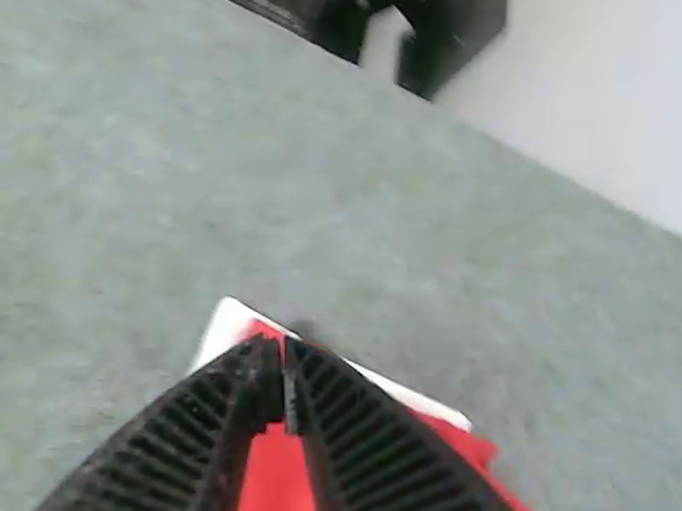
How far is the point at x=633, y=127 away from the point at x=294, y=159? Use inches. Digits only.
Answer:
17.2
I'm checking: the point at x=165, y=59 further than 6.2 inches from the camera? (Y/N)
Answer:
Y
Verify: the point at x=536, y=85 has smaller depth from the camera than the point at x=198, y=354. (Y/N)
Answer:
N
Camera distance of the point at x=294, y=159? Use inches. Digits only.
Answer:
16.1
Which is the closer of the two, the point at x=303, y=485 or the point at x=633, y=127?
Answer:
point at x=303, y=485
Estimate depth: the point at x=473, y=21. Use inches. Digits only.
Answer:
44.2
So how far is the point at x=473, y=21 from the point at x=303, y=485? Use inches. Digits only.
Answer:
39.6
